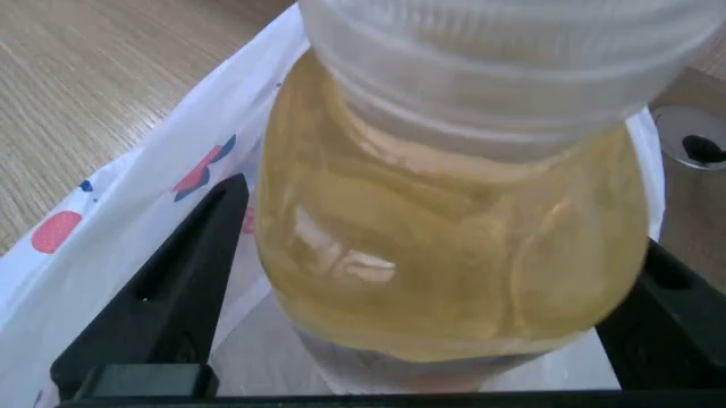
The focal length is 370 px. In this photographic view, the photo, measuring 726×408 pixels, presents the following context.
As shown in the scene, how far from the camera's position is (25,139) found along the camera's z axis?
22.1 cm

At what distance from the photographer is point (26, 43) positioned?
0.881 ft

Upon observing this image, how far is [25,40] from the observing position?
0.27m

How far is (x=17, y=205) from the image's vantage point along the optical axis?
197 mm

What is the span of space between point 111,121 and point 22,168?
53 millimetres

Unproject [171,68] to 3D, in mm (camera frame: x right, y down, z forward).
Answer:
(-134, -93, 260)

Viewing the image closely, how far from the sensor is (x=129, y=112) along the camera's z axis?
0.774 feet

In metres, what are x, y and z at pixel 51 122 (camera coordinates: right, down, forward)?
(-0.193, -0.048, 0.229)

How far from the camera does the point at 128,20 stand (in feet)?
0.95

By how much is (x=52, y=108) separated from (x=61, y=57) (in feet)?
0.17

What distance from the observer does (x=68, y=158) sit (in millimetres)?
215

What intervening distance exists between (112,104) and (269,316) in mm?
175

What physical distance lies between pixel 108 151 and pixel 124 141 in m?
0.01

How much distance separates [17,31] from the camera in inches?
10.84

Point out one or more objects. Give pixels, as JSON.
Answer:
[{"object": "bottle", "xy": [454, 248]}]
